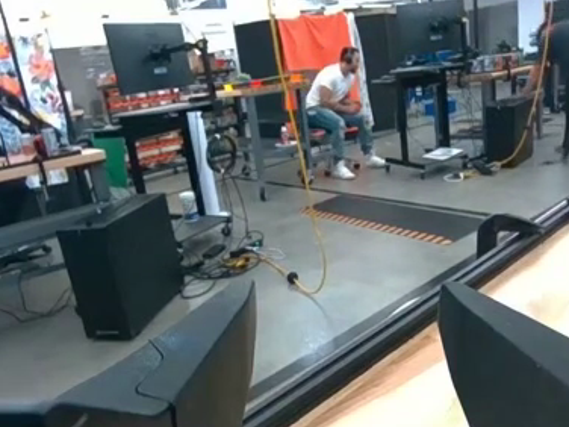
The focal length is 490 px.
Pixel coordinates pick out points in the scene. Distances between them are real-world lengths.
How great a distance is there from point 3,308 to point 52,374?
1048 mm

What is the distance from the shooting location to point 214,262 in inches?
125.21

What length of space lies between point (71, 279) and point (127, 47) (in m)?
1.308

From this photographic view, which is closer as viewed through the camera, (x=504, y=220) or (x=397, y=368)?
(x=397, y=368)

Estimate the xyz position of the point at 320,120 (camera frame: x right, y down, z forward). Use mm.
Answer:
(318, -824, 4346)

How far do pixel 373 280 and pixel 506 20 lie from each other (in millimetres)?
4059

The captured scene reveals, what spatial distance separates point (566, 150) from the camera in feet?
13.078

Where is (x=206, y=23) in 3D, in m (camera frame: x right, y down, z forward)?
(-0.839, -2.055, 5.341)

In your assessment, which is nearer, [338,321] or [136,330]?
[338,321]

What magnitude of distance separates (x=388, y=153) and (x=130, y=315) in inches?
122.23

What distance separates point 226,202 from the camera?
411.0 cm

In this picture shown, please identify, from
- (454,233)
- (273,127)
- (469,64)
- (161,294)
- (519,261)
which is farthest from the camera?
(273,127)

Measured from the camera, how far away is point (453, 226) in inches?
119.62

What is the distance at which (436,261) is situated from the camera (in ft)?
8.590

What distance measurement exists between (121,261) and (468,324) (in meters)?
2.396

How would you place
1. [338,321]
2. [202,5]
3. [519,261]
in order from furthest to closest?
[202,5] → [338,321] → [519,261]

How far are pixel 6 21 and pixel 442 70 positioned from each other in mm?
3074

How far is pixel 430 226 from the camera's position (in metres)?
3.101

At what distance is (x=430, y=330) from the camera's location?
473 millimetres

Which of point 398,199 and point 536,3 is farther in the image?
point 536,3

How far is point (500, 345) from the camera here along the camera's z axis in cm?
7.7

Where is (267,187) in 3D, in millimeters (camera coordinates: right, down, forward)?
(-163, -254, 4746)

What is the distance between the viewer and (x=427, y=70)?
3.558 m
